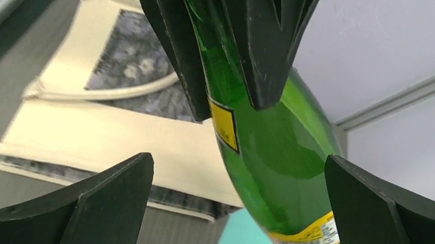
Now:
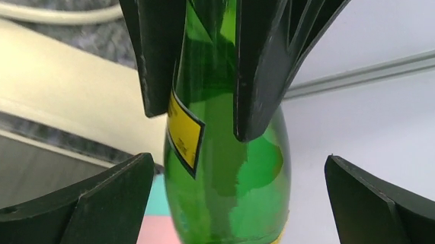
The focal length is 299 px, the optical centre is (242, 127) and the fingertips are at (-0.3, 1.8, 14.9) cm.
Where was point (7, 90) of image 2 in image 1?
[96, 154]
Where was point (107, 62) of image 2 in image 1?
[168, 120]
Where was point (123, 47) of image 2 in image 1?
[180, 105]
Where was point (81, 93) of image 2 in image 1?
[150, 148]
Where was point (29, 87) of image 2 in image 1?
[111, 149]
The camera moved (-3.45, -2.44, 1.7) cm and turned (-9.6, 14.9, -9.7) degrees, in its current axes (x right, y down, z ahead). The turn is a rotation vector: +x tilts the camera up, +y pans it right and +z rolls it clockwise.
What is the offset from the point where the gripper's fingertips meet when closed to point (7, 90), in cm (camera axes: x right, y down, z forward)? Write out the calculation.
In image 1: (96, 154)
Lens distortion: small, but the shift is too small to rely on once the turn is undone
Depth by eye: about 28.2 cm
Right of the camera: about -22.5 cm
Down from the camera: about -3.6 cm
Offset = (right, down, depth) - fingertips = (-22.5, -3.6, 28.2) - (-0.3, 1.8, 14.9) = (-22.2, -5.4, 13.3) cm
Would the fingertips close on that exact spot? no
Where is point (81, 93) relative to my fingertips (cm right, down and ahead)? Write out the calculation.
In image 1: (150, 148)
Lens distortion: small, but the shift is too small to rely on once the turn is undone
Depth by eye: about 31.6 cm
Right of the camera: about -17.2 cm
Down from the camera: about -3.7 cm
Offset = (right, down, depth) - fingertips = (-17.2, -3.7, 31.6) - (-0.3, 1.8, 14.9) = (-16.9, -5.5, 16.7) cm
Would the fingertips close on that exact spot? no
